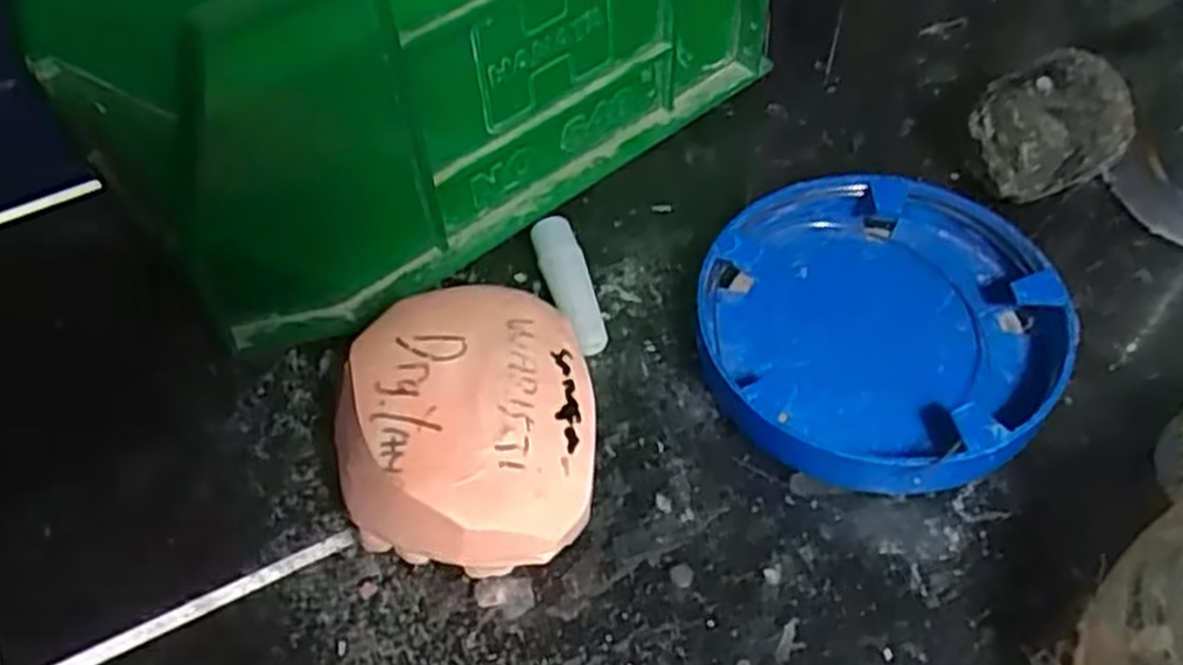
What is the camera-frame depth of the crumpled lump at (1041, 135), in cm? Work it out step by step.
Edge pixels: (967, 125), (1135, 125)
Real size across the view ≈ 4.1 cm
Size in pixels = 1135 - 967 = 168 px
Focal length ≈ 920 px
Depth = focal length · real size / size in pixels = 920 · 4.1 / 168 = 22.5 cm
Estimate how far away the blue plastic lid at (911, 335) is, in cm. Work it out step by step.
Edge pixels: (697, 335), (1079, 335)
Real size across the view ≈ 8.7 cm
Size in pixels = 1079 - 697 = 382 px
Depth = focal length · real size / size in pixels = 920 · 8.7 / 382 = 21.0 cm
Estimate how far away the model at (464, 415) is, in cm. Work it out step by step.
Edge pixels: (470, 285), (470, 577)
Real size across the view ≈ 6.0 cm
Size in pixels = 577 - 285 = 292 px
Depth = focal length · real size / size in pixels = 920 · 6.0 / 292 = 18.9 cm
